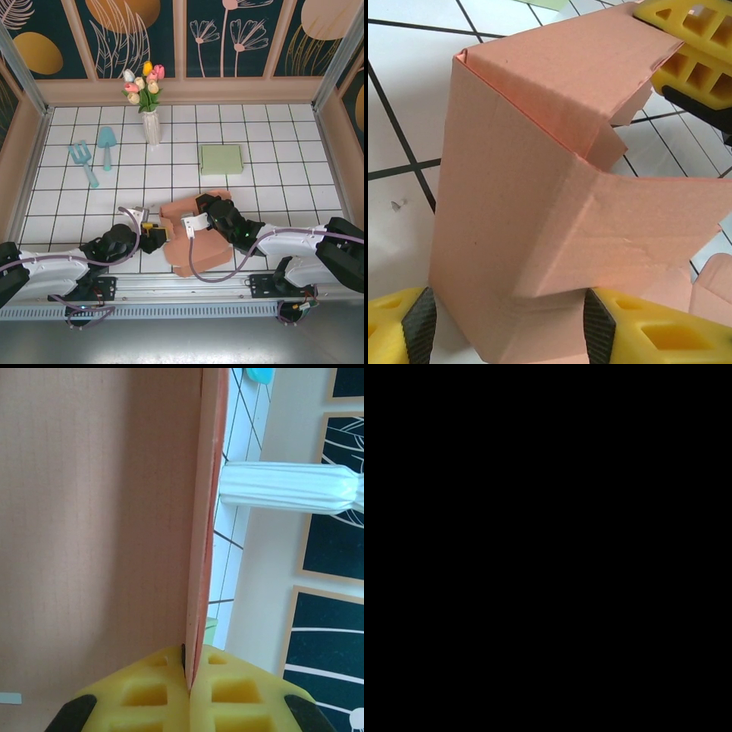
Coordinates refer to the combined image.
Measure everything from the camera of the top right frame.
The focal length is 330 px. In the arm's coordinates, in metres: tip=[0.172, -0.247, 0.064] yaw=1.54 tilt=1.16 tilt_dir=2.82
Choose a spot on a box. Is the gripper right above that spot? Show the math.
Box: pixel (515, 215)
Going straight down, the gripper lands at: (509, 302)
Error right in the picture ≈ -0.015 m
Error up in the picture ≈ 0.013 m
Picture right, in the arm's axes = (cos(yaw), sin(yaw)) = (cos(1.54), sin(1.54)) = (0.031, 1.000)
Picture up, in the arm's axes = (-sin(yaw), cos(yaw)) = (-1.000, 0.031)
Move = error right · picture right + error up · picture up = -0.015 · (0.031, 1.000) + 0.013 · (-1.000, 0.031) = (-0.013, -0.015) m
Target = tip + move = (0.172, -0.247) + (-0.013, -0.015) = (0.159, -0.262) m
Length of the move = √((-0.013)² + (-0.015)²) = 0.01985 m
Lined up (within 0.02 m)? 0.01985 < 0.02, so yes
